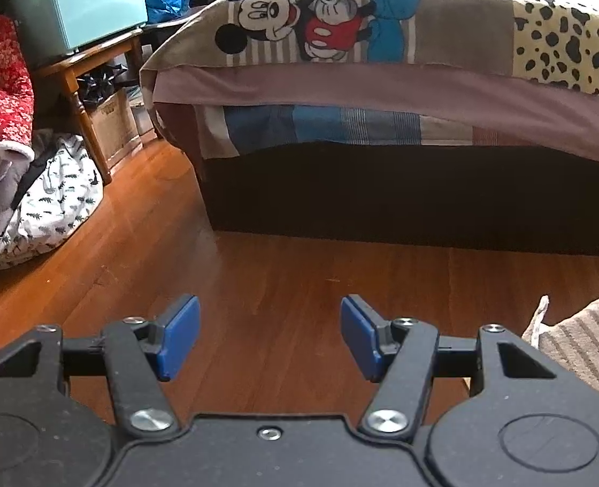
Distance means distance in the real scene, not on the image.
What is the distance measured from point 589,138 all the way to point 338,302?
1.833 ft

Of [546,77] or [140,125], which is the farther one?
[140,125]

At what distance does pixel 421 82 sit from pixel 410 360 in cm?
63.5

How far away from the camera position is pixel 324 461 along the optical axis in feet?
0.163

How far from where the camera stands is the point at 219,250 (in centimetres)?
87.6

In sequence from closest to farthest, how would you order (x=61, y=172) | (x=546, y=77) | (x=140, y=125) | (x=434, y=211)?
(x=546, y=77) < (x=434, y=211) < (x=61, y=172) < (x=140, y=125)

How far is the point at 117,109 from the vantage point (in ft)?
4.147

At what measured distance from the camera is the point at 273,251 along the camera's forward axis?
85.2cm

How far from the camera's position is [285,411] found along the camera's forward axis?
0.572 meters

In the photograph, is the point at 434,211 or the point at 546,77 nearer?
the point at 546,77

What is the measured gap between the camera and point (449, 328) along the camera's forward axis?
2.128ft

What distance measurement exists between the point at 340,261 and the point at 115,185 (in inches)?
31.32

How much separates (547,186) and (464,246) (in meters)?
0.219

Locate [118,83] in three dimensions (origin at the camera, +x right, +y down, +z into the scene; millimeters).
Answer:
(-637, -560, 1224)

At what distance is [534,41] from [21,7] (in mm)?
1310

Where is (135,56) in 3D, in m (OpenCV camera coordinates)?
(-0.568, -0.647, 1.198)

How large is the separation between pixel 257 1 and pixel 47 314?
78.7 centimetres

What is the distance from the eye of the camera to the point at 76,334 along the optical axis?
2.339ft

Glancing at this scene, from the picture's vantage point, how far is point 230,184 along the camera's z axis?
0.829 meters

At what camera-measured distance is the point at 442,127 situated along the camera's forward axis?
0.634m

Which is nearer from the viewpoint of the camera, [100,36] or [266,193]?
[266,193]

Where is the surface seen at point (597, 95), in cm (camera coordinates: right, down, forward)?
(54.3, -24.8, 53.0)

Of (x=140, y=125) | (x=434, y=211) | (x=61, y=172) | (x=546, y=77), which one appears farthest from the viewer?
(x=140, y=125)
